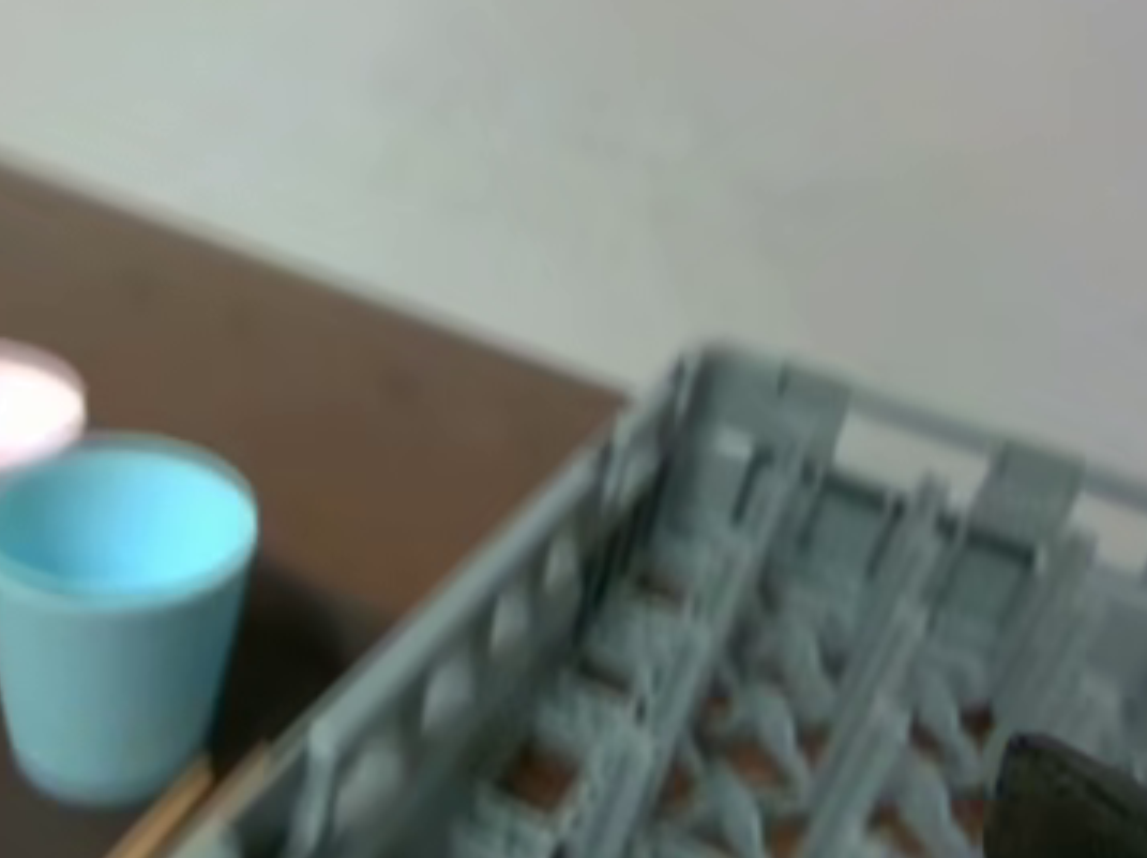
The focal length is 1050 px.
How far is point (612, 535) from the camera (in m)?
0.389
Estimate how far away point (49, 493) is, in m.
0.307
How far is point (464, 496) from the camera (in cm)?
50.6
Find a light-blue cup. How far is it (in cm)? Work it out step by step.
Pixel: (117, 528)
Endpoints: (114, 435), (114, 804)
Size in pixels = 804 − 435 = 369 px
Physical size ≈ 10.8 cm
Distance = focal length × physical size ÷ size in pixels = 1050 × 10.8 ÷ 369 = 30.7 cm
